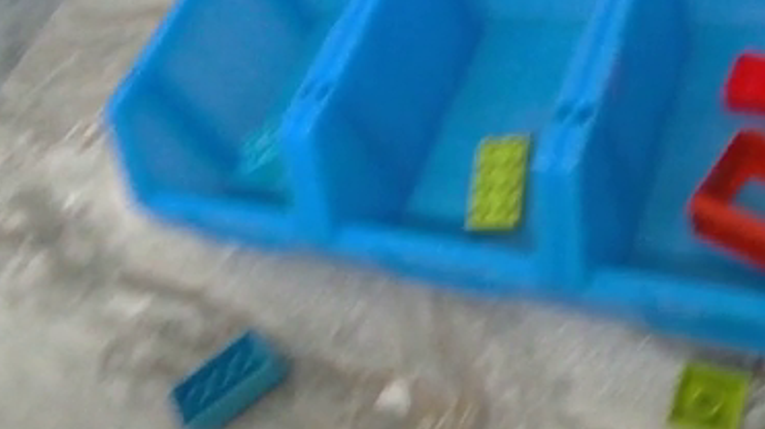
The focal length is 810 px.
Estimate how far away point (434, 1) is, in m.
0.52
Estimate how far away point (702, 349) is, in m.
0.42
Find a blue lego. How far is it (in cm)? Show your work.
Location: (248, 366)
Edge pixels: (181, 419), (273, 349)
Size in the image = √((273 − 181)² + (419 − 349)²) = 116 px
Actual size ≈ 6.8 cm
Depth = focal length × actual size / size in the image = 810 × 6.8 / 116 = 47.5 cm
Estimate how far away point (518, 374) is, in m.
0.44
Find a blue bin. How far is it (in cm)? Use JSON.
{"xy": [386, 29], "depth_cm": 47.8}
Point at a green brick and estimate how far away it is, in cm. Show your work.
Location: (708, 405)
Edge pixels: (678, 392), (743, 410)
Size in the image = √((743 − 678)² + (410 − 392)²) = 67 px
Actual size ≈ 3.1 cm
Depth = focal length × actual size / size in the image = 810 × 3.1 / 67 = 37.5 cm
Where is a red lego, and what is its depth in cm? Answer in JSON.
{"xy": [761, 157], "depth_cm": 44.1}
